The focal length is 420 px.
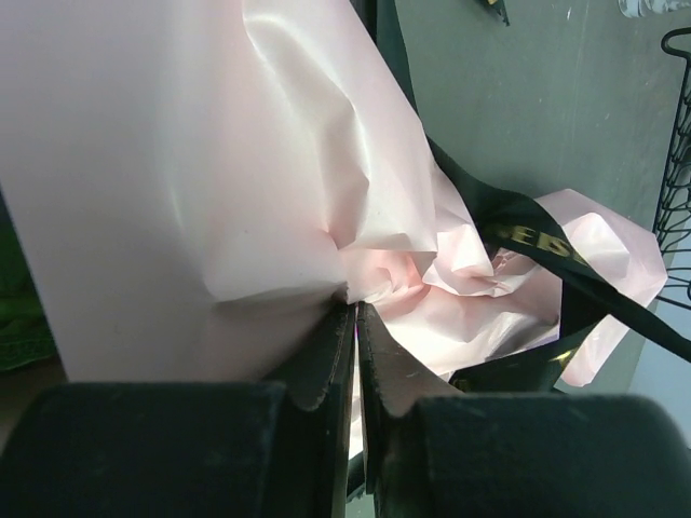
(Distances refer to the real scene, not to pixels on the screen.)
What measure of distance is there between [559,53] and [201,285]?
0.248 m

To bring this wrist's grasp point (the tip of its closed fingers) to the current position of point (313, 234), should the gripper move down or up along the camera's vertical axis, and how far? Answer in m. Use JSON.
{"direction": "up", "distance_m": 0.026}

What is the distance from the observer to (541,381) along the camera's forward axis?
183mm

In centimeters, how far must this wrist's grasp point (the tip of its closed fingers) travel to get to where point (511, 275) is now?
8.1

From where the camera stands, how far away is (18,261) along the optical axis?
97 mm

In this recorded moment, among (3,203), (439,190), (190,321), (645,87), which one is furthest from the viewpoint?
(645,87)

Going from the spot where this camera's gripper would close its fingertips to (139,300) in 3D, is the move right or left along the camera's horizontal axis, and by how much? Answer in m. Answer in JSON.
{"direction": "left", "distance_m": 0.059}

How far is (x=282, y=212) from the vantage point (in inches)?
4.70

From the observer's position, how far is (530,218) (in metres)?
0.193

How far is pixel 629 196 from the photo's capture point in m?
0.420

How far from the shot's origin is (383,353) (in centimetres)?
9.8

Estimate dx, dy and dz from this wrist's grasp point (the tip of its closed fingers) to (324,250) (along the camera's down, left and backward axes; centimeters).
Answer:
(-2.2, 0.9, 2.3)

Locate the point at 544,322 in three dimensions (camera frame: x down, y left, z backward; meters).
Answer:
(0.029, -0.090, -0.194)

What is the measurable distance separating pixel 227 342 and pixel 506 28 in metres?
0.197

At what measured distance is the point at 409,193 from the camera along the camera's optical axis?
0.427ft

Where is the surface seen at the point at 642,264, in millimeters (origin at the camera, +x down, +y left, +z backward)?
(3, -160, -228)

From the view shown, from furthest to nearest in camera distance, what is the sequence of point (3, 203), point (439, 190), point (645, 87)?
point (645, 87)
point (439, 190)
point (3, 203)

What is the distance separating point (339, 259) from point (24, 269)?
0.080 m

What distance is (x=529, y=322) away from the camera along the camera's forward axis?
7.51 inches

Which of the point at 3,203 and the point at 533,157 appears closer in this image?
the point at 3,203

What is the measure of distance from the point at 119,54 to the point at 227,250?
0.178ft

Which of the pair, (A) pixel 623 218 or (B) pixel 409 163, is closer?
(B) pixel 409 163

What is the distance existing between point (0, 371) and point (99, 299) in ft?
0.087

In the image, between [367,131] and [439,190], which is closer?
[367,131]

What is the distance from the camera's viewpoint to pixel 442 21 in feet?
0.571

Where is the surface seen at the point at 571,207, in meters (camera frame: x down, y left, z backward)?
(-0.026, -0.111, -0.211)

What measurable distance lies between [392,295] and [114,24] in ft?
0.370
